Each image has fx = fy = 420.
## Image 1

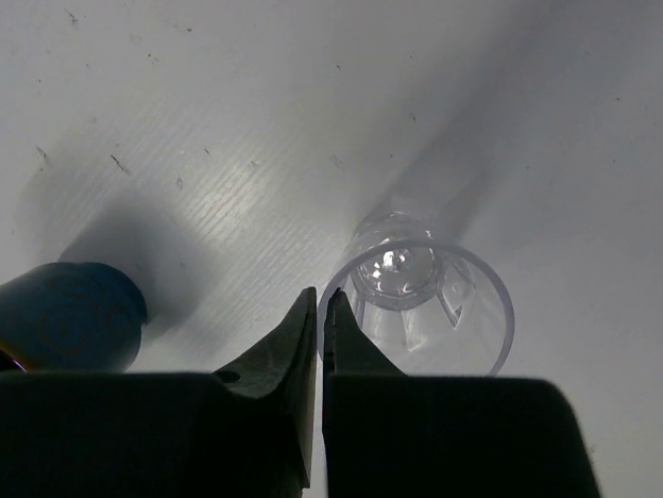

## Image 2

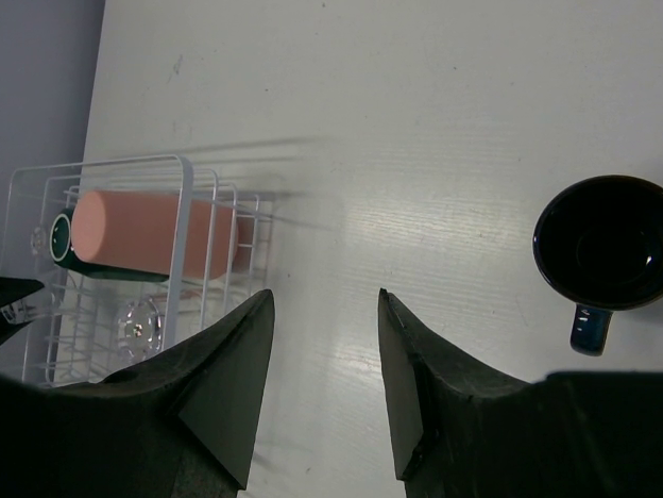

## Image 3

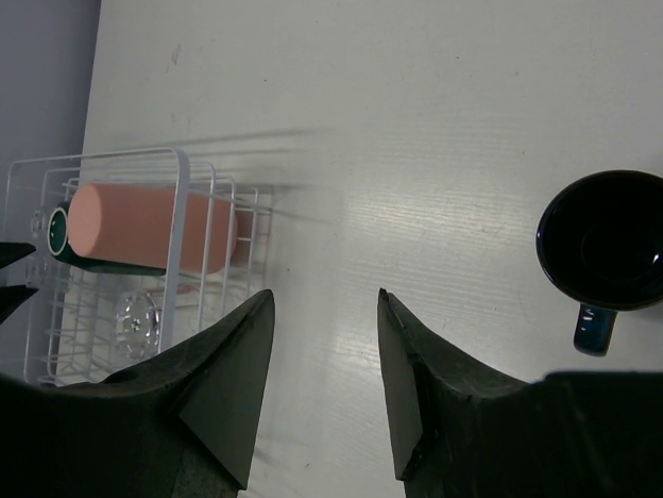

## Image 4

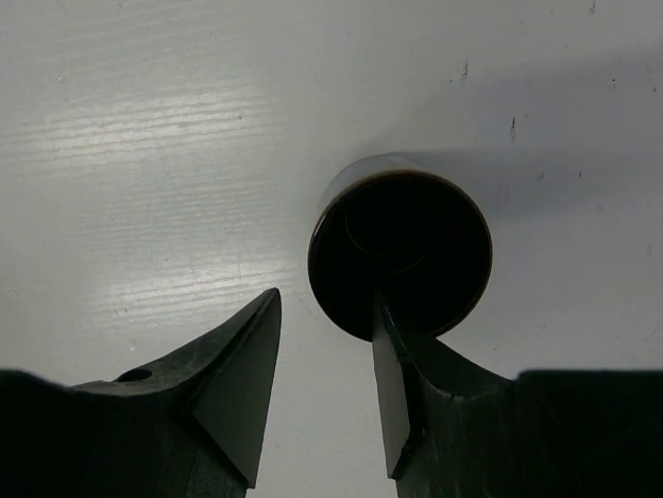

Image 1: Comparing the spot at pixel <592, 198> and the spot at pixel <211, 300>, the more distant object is the spot at pixel <211, 300>.
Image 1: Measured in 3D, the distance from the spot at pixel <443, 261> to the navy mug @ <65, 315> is one hundred sixty-one millimetres.
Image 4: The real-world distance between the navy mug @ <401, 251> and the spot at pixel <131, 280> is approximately one hundred forty-nine millimetres.
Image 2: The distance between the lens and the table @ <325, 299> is three hundred eighty millimetres.
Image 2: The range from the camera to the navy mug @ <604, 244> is two hundred forty-two millimetres.
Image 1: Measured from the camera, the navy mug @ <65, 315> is one hundred sixty-four millimetres away.
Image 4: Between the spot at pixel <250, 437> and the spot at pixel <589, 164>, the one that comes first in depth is the spot at pixel <250, 437>.
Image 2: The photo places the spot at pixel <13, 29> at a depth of six hundred fifty millimetres.
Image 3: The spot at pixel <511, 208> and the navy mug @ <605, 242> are sixty-three millimetres apart.
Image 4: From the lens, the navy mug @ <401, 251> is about two hundred five millimetres away.
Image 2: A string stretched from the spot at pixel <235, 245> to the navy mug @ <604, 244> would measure three hundred eighteen millimetres.
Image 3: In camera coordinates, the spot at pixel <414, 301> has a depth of three hundred twenty-two millimetres.
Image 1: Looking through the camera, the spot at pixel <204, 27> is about one hundred seventy-three millimetres away.
